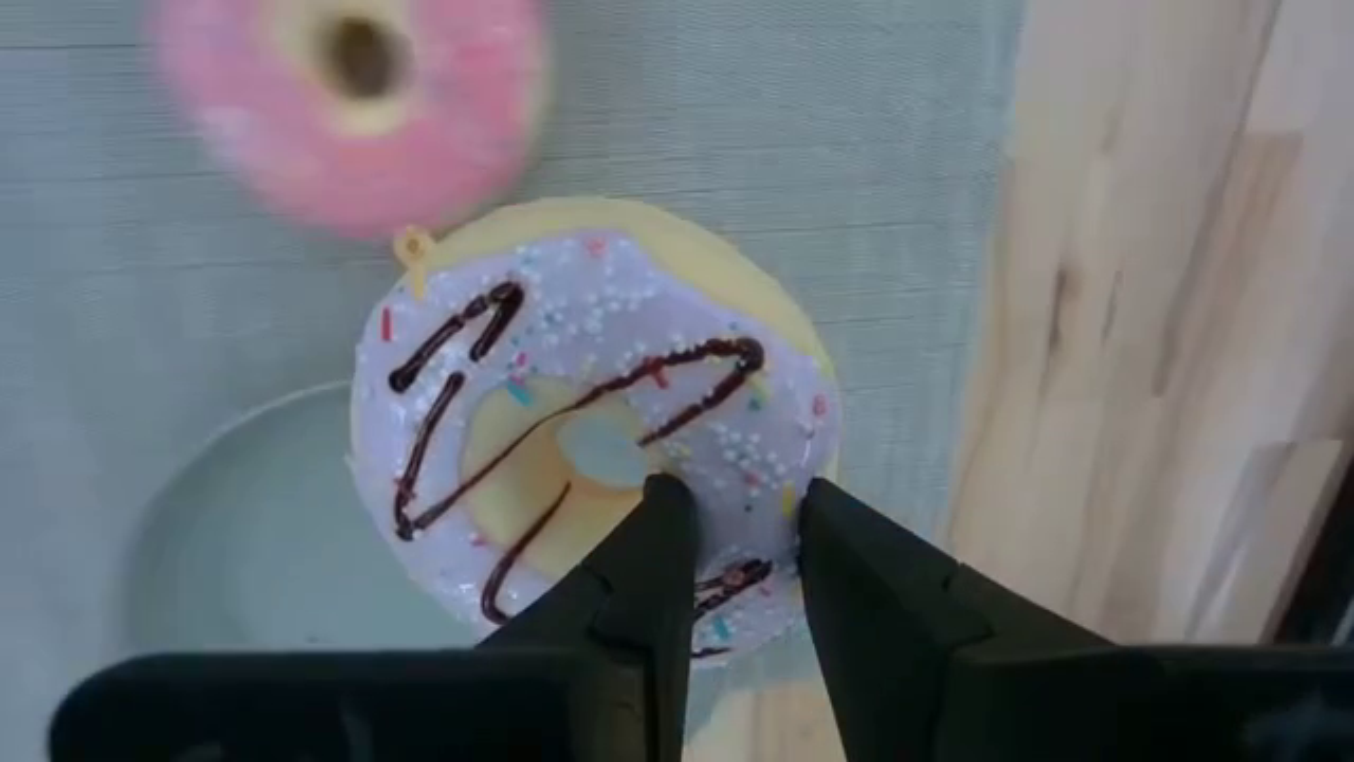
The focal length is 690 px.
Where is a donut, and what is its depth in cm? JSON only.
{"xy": [595, 356], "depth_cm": 9.6}
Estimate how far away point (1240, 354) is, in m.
0.250
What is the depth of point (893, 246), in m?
0.214
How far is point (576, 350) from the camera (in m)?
0.096
